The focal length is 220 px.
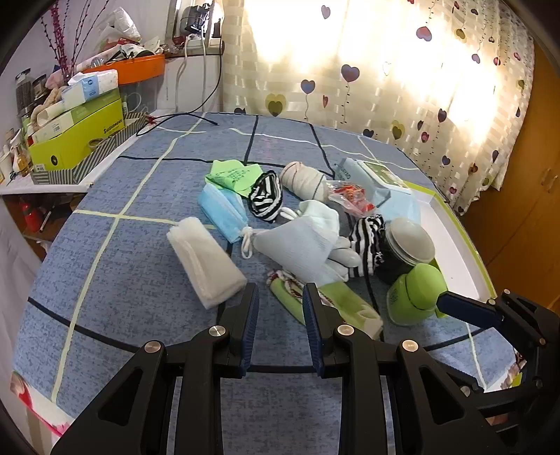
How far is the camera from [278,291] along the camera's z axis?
7.67 inches

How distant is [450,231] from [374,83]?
1.742 ft

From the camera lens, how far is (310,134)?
53.3 cm

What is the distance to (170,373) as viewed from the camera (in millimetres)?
63

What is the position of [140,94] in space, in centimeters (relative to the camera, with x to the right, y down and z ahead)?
(-43.6, -44.4, 46.7)

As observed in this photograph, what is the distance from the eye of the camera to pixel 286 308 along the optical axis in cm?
20.0

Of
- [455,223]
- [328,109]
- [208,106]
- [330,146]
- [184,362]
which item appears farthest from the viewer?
[328,109]

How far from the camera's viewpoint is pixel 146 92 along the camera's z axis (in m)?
0.49

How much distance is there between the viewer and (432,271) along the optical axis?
0.19 meters

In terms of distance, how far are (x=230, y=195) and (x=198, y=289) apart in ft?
0.43

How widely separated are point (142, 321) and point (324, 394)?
0.579 feet

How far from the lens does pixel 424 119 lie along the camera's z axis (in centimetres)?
59.3

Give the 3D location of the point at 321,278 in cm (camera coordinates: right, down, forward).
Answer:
(3.6, 3.6, 17.7)

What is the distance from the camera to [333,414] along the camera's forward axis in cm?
13.2

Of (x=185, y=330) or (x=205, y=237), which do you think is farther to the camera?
(x=205, y=237)

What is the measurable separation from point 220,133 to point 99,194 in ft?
0.97

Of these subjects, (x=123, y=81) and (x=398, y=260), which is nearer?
(x=398, y=260)

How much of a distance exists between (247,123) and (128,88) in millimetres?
389

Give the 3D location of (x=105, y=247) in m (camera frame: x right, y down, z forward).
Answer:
(-0.212, 0.016, 0.201)

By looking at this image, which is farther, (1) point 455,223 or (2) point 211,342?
(1) point 455,223

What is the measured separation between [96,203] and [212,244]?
0.22m

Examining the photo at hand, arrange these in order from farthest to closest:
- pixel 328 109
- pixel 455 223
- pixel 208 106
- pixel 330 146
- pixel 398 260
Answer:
pixel 328 109
pixel 208 106
pixel 330 146
pixel 455 223
pixel 398 260

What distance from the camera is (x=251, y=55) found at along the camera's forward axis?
46.7 cm
